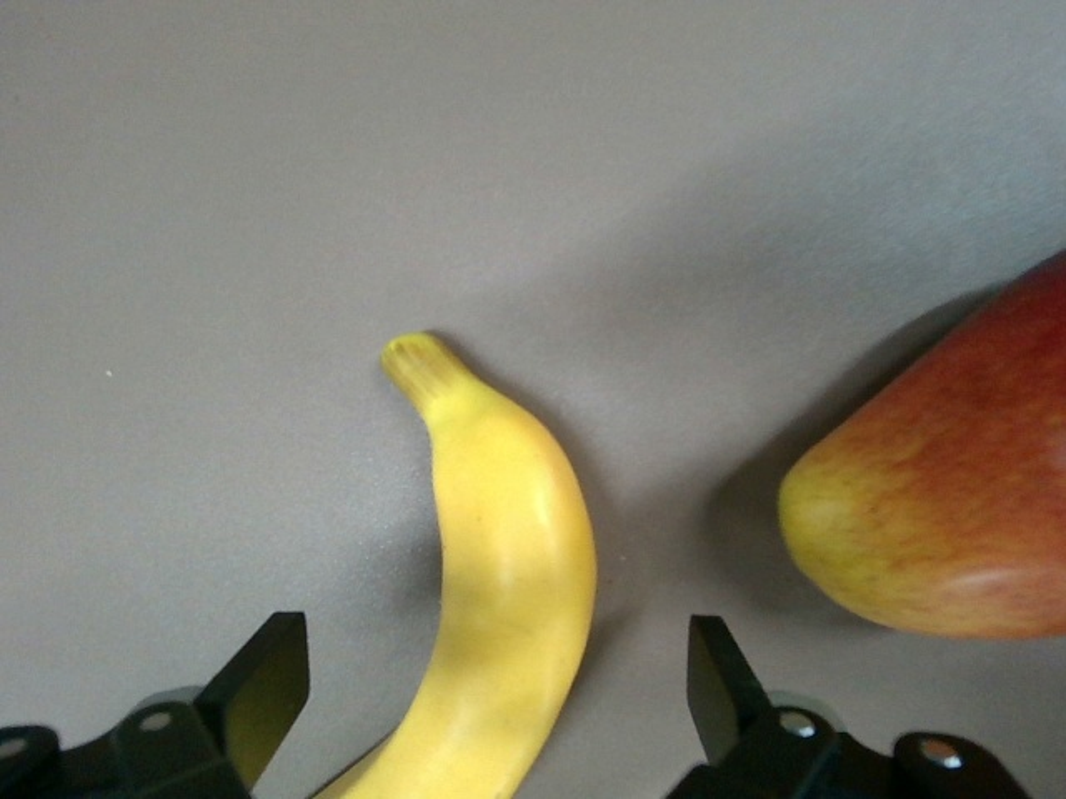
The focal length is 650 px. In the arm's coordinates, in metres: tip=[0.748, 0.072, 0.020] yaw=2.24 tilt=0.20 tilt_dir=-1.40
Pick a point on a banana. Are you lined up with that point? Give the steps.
Banana: at (512, 516)
Where the gripper would land: (497, 650)
Error right in the picture ≈ 0.007 m
Error up in the picture ≈ 0.036 m
Picture right, in the arm's axes = (cos(yaw), sin(yaw)) = (cos(2.24), sin(2.24)) = (-0.620, 0.784)
Picture up, in the arm's axes = (-sin(yaw), cos(yaw)) = (-0.784, -0.620)
Move = error right × picture right + error up × picture up = 0.007 × (-0.620, 0.784) + 0.036 × (-0.784, -0.620) = (-0.033, -0.017) m
New position = tip + move = (0.748, 0.072) + (-0.033, -0.017) = (0.715, 0.055) m
Length of the move = √((-0.033)² + (-0.017)²) = 0.037 m
Lined up (within 0.02 m)? 0.037 ≥ 0.02, so no
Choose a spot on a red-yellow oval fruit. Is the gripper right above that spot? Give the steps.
Red-yellow oval fruit: at (923, 515)
Where the gripper would land: (497, 650)
Error right in the picture ≈ 0.091 m
Error up in the picture ≈ 0.040 m
Picture right, in the arm's axes = (cos(yaw), sin(yaw)) = (cos(2.24), sin(2.24)) = (-0.620, 0.784)
Picture up, in the arm's axes = (-sin(yaw), cos(yaw)) = (-0.784, -0.620)
Move = error right × picture right + error up × picture up = 0.091 × (-0.620, 0.784) + 0.040 × (-0.784, -0.620) = (-0.088, 0.047) m
New position = tip + move = (0.748, 0.072) + (-0.088, 0.047) = (0.660, 0.119) m
Length of the move = √((-0.088)² + 0.047²) = 0.100 m
Lined up (within 0.02 m)? 0.100 ≥ 0.02, so no
